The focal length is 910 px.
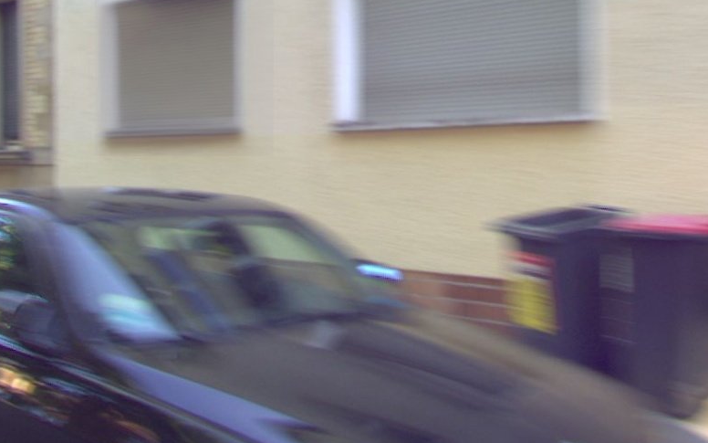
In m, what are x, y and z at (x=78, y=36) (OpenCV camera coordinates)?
(-3.17, -2.07, 10.45)

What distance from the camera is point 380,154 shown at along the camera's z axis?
741 cm

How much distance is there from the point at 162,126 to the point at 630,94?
17.9 feet

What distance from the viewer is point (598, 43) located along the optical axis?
19.8 feet

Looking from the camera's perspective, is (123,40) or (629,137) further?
(123,40)

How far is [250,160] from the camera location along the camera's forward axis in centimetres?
850

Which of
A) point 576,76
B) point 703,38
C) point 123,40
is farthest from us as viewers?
point 123,40

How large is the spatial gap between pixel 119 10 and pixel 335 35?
3557 mm

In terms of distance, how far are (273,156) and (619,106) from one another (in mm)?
3403

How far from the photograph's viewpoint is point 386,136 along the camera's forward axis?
737 centimetres

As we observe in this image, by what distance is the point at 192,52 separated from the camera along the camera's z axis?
31.4 ft

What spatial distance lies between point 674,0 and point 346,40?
2911mm

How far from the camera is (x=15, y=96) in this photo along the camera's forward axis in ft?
39.1

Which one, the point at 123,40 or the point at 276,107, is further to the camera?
the point at 123,40

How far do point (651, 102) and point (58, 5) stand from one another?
7532mm

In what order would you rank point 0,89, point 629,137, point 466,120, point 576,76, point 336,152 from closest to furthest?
1. point 629,137
2. point 576,76
3. point 466,120
4. point 336,152
5. point 0,89

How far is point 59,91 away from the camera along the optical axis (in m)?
10.8

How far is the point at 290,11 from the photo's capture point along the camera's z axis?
315 inches

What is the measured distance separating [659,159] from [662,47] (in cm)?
70

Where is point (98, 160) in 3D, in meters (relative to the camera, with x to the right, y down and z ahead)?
(-2.86, -0.68, 10.27)

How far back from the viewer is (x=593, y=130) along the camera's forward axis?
240 inches

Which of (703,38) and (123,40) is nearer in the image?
(703,38)

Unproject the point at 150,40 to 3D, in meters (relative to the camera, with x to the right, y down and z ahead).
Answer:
(-2.27, -1.97, 10.11)
